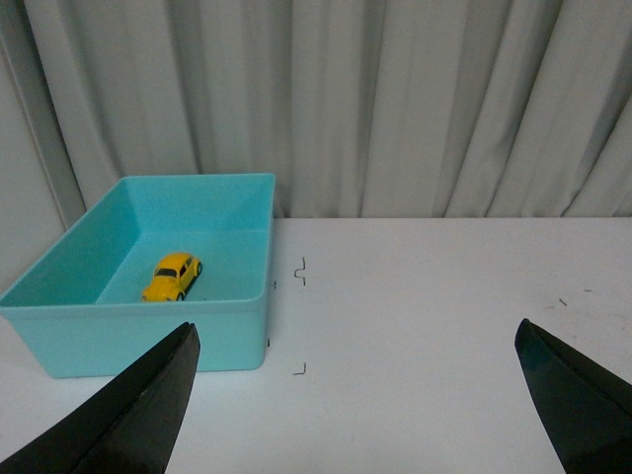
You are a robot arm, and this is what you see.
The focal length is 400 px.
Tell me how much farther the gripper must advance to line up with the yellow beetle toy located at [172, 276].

30.9 cm

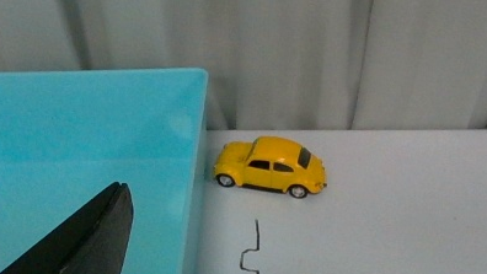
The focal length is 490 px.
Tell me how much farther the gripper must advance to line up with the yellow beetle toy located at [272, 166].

26.9 cm

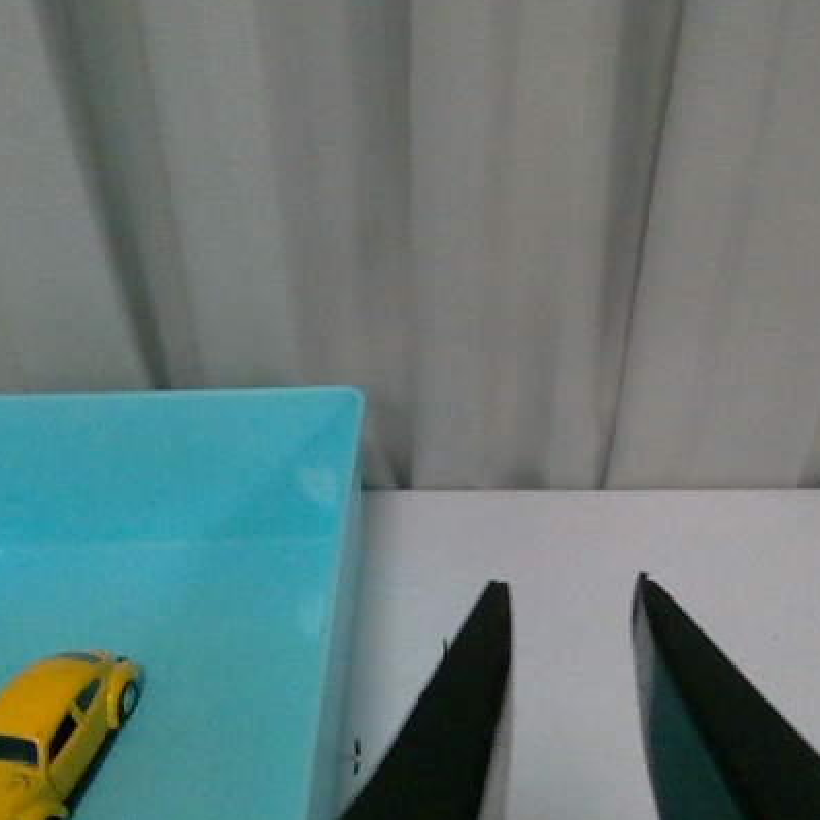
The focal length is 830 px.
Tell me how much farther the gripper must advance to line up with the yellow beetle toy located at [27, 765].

13.6 cm

